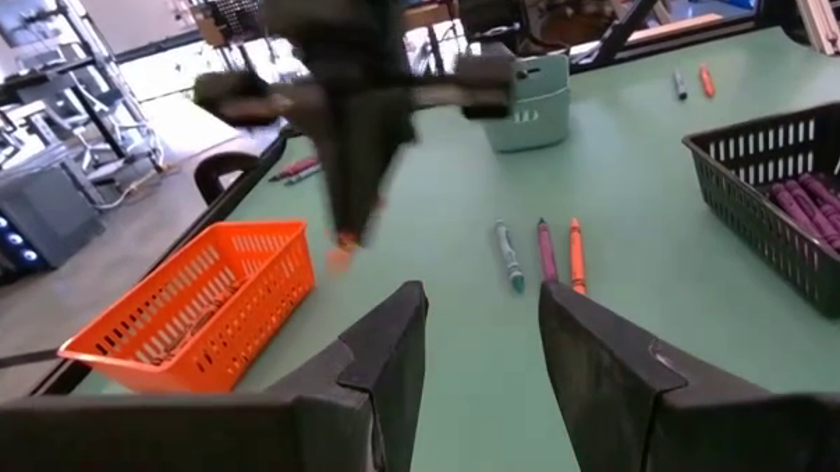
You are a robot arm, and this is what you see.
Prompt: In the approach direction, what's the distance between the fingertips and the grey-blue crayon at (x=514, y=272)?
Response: The along-axis distance from the fingertips to the grey-blue crayon at (x=514, y=272) works out to 194mm.

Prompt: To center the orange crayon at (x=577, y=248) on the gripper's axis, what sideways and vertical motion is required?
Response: To line the gripper up with the orange crayon at (x=577, y=248) in its own frame, it should move 88mm right and 71mm down.

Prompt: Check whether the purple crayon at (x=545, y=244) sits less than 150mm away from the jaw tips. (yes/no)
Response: no

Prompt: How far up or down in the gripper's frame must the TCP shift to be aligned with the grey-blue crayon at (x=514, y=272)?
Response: The up/down move of the end effector in its own frame that lines it up with the grey-blue crayon at (x=514, y=272) is 85mm down.

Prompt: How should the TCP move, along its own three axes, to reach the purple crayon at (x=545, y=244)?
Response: The hand-frame displacement from the fingertips to the purple crayon at (x=545, y=244) is 68mm right, 74mm down and 219mm forward.

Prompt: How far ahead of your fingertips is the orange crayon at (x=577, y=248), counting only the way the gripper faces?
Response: Along the gripper's pointing direction, the orange crayon at (x=577, y=248) lies ahead of the fingertips by 204mm.

